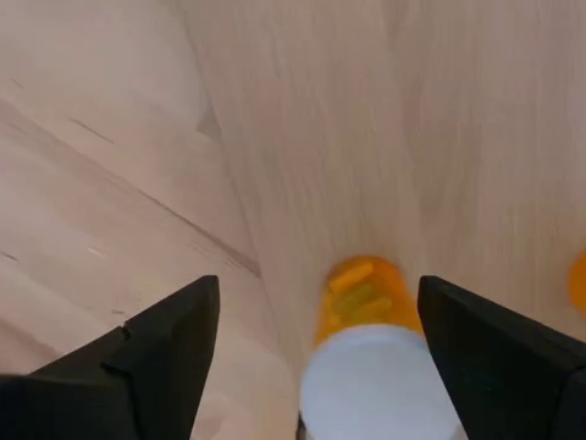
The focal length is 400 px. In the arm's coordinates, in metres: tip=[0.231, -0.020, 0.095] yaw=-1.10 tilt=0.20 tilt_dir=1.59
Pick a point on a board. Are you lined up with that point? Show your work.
Board: at (485, 110)
Where the gripper would land: (335, 230)
Offset right in the image ≈ 0.052 m
Offset up in the image ≈ 0.049 m
Image right, in the arm's axes = (cos(yaw), sin(yaw)) = (cos(-1.10), sin(-1.10)) = (0.454, -0.891)
Image up, in the arm's axes = (-sin(yaw), cos(yaw)) = (0.891, 0.454)
Move = offset right · image right + offset up · image up = 0.052 · (0.454, -0.891) + 0.049 · (0.891, 0.454) = (0.067, -0.024) m
New position = tip + move = (0.231, -0.020) + (0.067, -0.024) = (0.298, -0.044) m
Distance to move = √(0.067² + (-0.024)²) = 0.071 m
Lined up (within 0.02 m)? 0.071 ≥ 0.02, so no
